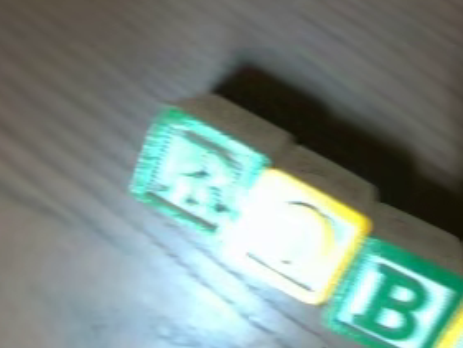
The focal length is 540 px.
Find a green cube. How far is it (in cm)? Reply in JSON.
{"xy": [211, 145], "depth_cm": 13.5}
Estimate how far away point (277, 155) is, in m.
0.142
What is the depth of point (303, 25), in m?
0.149
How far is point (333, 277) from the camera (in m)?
0.140
